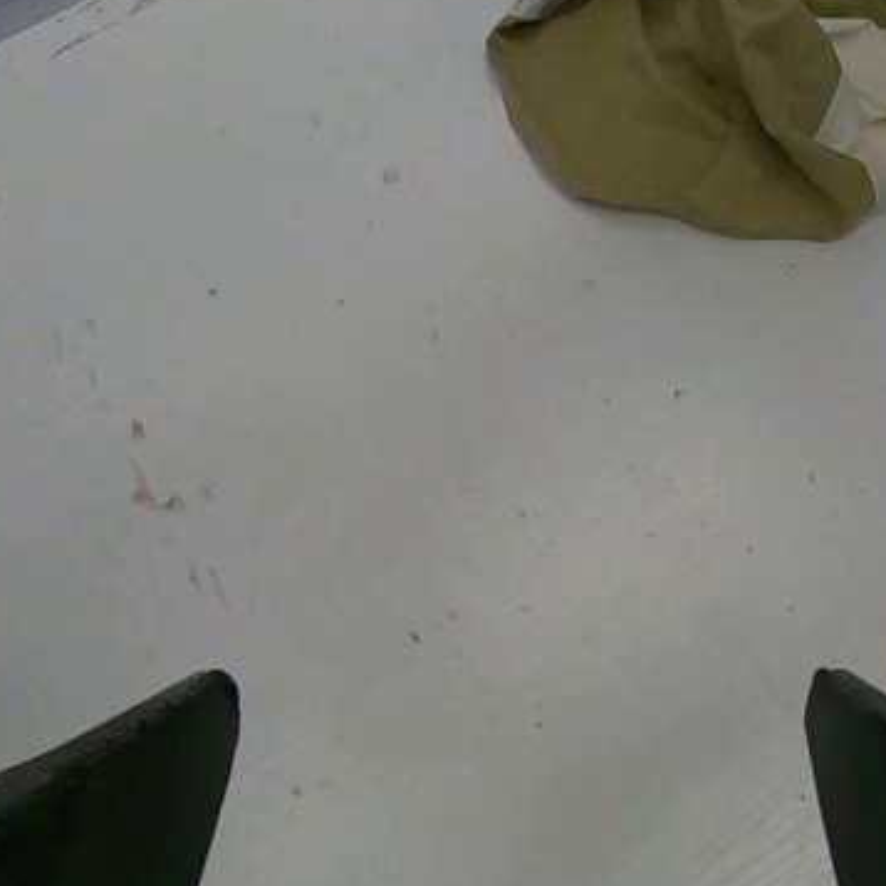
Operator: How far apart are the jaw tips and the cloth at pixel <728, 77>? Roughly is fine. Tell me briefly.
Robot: Roughly 39 centimeters.
